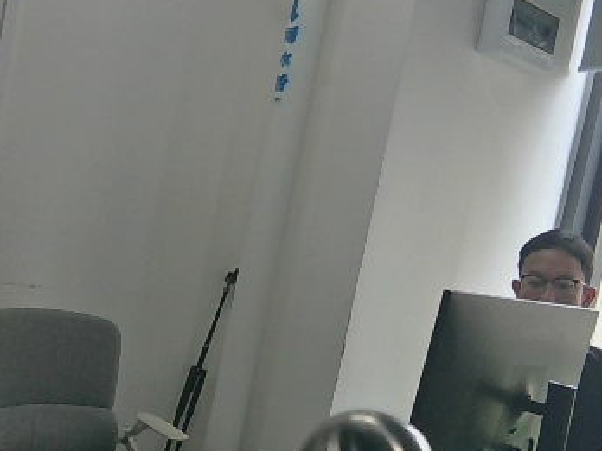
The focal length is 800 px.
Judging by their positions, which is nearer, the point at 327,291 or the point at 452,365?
the point at 452,365

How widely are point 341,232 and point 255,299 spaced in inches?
15.58

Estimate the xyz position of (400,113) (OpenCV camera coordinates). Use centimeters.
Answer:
(30.0, -33.7, 245.5)

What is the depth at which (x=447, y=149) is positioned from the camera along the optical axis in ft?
8.533

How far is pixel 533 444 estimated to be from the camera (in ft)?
4.330

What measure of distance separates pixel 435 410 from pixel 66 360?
1.331 meters

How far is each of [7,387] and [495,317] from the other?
135.6cm

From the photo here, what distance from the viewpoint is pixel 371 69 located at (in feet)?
8.262

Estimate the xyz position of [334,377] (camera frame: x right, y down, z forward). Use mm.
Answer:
(103, 464, 2426)

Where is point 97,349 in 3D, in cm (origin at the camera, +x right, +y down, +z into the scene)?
(-55.8, 34.2, 219.6)

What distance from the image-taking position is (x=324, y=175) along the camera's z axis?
8.509ft

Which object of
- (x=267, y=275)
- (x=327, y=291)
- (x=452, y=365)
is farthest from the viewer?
(x=267, y=275)

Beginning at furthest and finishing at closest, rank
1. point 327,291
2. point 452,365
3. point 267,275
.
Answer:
point 267,275 → point 327,291 → point 452,365

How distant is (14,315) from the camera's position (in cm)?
203.2

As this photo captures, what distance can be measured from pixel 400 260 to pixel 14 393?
1.200m

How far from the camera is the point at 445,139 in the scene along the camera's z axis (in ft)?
8.496

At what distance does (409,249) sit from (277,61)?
0.898 m

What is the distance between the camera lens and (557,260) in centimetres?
201.2

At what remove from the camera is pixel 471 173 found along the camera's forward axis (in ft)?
8.826

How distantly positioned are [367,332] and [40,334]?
3.178 ft

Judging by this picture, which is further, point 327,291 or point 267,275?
point 267,275

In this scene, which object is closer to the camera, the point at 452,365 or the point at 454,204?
the point at 452,365

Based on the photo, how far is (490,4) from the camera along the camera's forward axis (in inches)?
103.68
